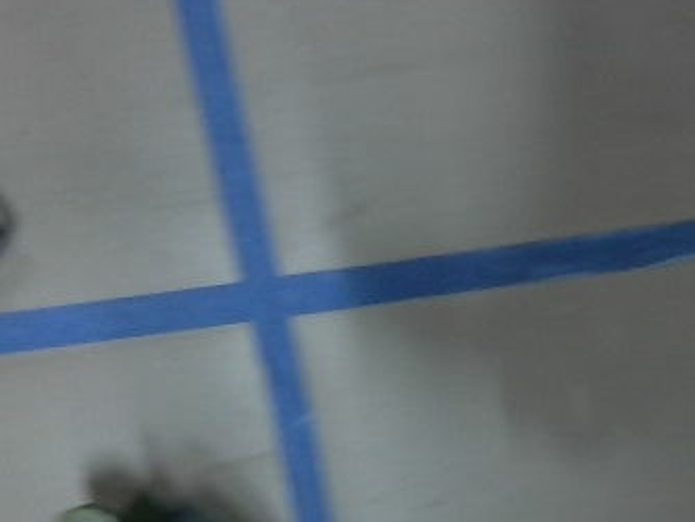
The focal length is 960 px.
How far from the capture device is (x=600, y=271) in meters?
0.224

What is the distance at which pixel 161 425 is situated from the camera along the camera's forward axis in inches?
9.44

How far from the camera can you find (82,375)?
239mm

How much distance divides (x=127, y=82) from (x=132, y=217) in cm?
3.1

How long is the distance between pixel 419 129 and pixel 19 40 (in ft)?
0.297

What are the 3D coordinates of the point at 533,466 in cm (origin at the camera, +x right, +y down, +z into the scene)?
(4.6, 5.1, 23.4)

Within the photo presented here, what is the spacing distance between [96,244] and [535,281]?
10.3 cm

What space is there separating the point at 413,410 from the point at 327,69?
8.3 centimetres

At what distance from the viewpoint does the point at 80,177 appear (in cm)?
23.1

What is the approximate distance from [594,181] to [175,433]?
0.385 ft

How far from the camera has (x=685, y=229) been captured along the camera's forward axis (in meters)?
0.221

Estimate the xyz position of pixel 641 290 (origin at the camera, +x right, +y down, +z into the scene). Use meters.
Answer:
(0.070, 0.007, 0.224)

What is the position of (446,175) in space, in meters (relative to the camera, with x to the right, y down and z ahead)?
(0.023, -0.020, 0.224)

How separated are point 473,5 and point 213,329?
9.7 centimetres

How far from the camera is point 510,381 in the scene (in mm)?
231

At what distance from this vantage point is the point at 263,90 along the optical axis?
0.225 m

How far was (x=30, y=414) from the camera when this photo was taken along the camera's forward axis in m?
0.242

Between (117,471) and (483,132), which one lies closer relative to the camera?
(483,132)

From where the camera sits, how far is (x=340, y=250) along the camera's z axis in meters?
0.229

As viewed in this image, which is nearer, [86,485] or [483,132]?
[483,132]
